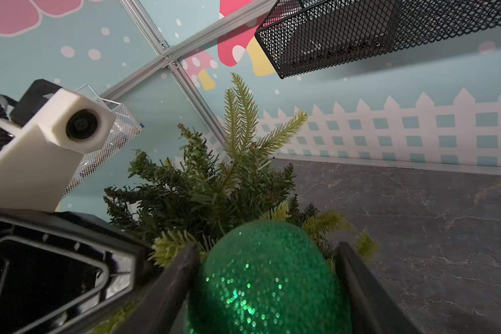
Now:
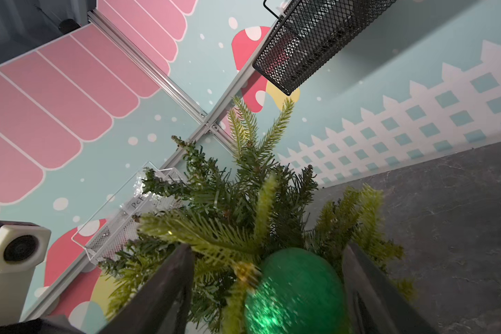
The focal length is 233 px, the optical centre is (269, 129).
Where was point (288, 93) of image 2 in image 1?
[281, 76]
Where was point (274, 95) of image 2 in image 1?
[255, 57]
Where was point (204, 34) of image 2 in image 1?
out of view
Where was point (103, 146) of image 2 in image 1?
[24, 47]
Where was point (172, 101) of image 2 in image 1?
[127, 16]
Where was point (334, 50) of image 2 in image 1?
[350, 57]
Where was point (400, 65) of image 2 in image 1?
[386, 78]
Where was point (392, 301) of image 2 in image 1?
on the gripper
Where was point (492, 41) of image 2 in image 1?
[468, 91]
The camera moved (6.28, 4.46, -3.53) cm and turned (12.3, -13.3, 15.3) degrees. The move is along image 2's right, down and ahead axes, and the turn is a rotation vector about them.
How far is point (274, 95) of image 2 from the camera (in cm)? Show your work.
Same point in image 1: (255, 57)
Lens distortion: small, but non-square pixels can throw off triangulation
Depth ≈ 67.7 cm
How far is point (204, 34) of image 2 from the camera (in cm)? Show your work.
Same point in image 1: out of view, so can't triangulate
Depth ≈ 66.2 cm
